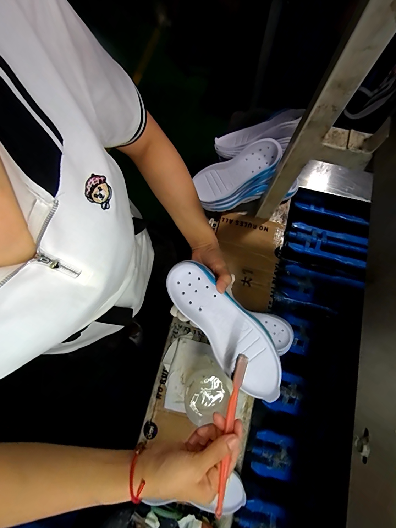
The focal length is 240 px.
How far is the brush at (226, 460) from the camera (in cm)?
30.1
